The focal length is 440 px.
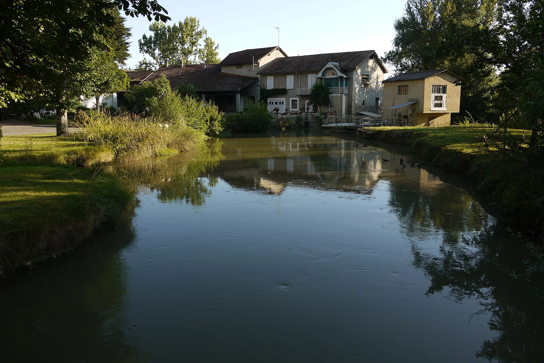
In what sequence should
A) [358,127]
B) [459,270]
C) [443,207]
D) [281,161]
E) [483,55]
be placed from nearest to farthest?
[459,270] < [443,207] < [483,55] < [281,161] < [358,127]

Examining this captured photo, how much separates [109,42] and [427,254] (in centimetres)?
1425

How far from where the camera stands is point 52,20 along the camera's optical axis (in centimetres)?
819

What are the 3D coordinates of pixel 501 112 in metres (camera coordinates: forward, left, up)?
(27.66, -14.62, 4.37)

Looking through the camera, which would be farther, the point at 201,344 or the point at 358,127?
the point at 358,127

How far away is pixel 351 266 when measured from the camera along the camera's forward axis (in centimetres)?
720

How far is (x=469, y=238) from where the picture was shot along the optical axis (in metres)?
8.63

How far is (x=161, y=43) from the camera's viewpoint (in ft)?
211

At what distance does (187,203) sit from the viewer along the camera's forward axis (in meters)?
11.7

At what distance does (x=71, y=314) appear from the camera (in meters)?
5.83

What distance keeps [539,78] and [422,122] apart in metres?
31.6

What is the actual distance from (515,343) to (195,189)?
9899 millimetres

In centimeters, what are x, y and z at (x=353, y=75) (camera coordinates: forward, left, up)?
(4319, -814, 1056)

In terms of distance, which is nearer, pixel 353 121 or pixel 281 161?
pixel 281 161

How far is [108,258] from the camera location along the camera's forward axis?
25.3ft

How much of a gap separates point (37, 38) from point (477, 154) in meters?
13.0

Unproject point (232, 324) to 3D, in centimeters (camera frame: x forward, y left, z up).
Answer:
(547, 50, -180)

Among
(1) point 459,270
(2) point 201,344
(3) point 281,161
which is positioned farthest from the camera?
(3) point 281,161

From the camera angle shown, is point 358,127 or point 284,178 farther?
point 358,127

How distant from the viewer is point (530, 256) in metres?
6.95

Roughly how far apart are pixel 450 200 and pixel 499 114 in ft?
79.8

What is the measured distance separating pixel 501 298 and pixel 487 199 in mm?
5794

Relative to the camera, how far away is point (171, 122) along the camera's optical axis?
80.4ft
